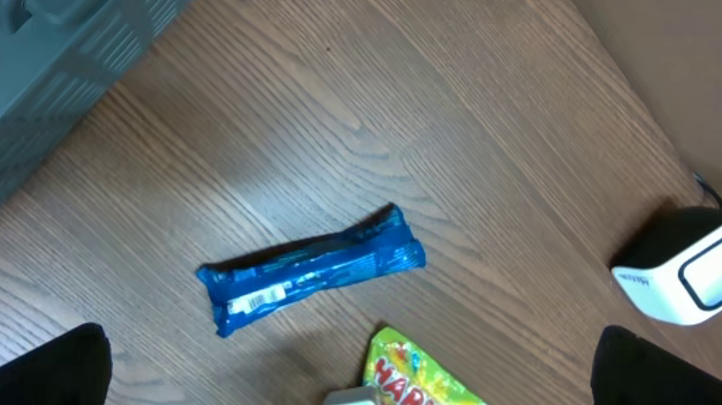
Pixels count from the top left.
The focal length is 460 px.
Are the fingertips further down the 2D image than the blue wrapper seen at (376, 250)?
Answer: Yes.
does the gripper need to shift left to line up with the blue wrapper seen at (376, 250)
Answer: No.
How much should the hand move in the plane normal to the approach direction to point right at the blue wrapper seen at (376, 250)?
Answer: 2.7 centimetres right; 15.4 centimetres down.
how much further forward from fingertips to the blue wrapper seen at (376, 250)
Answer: 26.8 centimetres.
